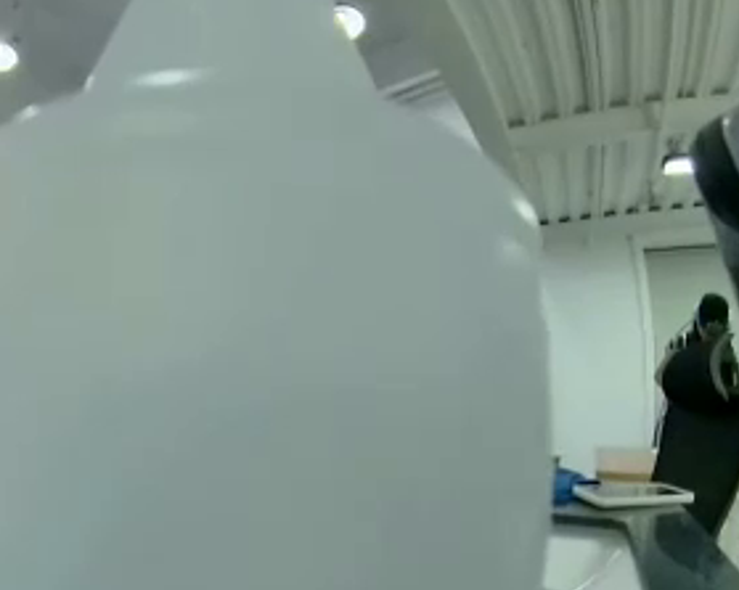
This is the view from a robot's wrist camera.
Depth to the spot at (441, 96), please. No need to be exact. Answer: 17 feet from the camera.
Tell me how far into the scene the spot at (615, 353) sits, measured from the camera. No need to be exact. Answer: About 13 feet.
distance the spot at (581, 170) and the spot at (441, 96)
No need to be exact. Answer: Around 8 feet.
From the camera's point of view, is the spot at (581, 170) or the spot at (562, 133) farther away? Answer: That's the spot at (581, 170).
